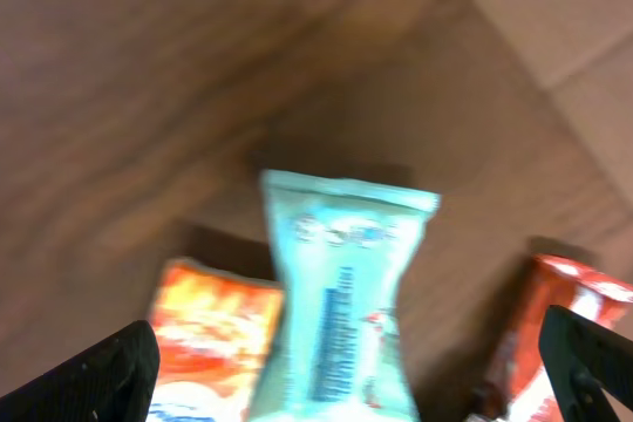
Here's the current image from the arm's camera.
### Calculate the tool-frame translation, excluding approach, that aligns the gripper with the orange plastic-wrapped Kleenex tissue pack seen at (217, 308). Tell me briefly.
You'd move 5.4 centimeters to the left and 3.8 centimeters down.

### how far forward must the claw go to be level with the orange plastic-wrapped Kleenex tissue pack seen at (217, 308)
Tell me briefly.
About 6.1 centimeters, forward only.

